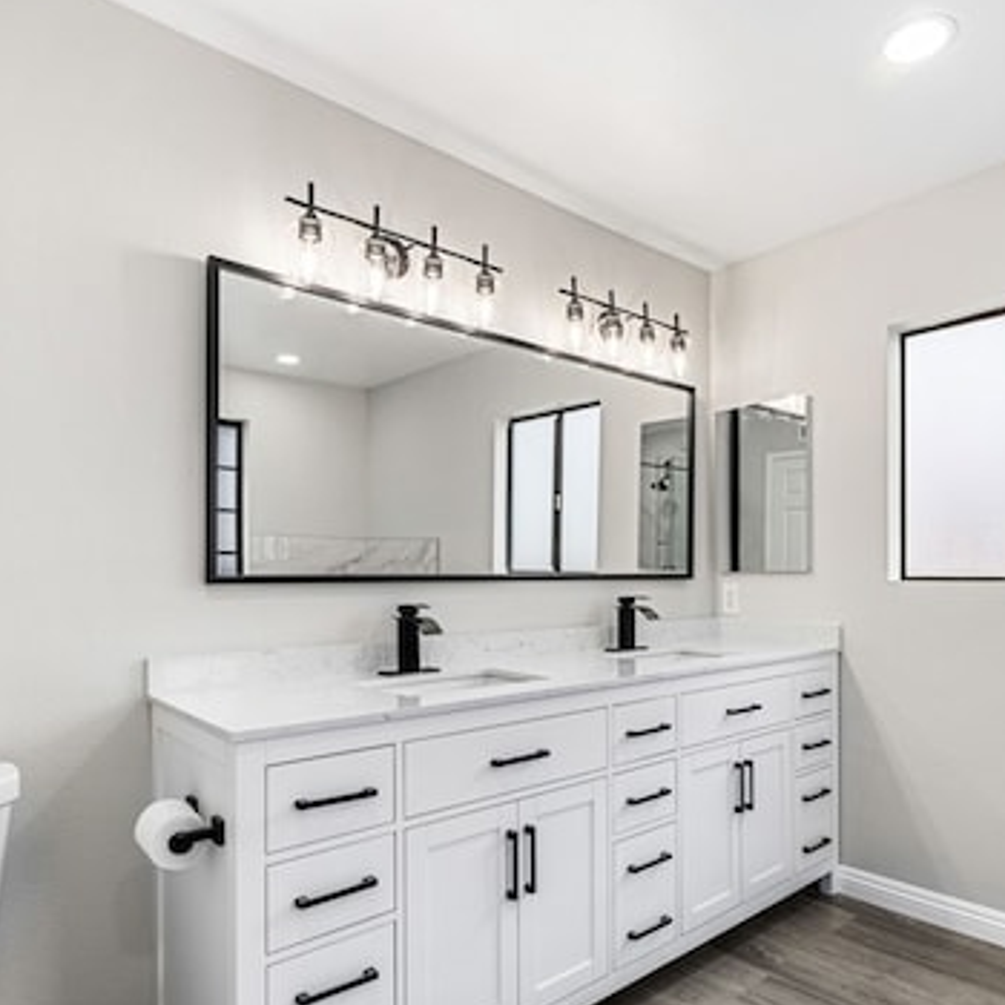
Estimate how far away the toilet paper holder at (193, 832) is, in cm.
140.2
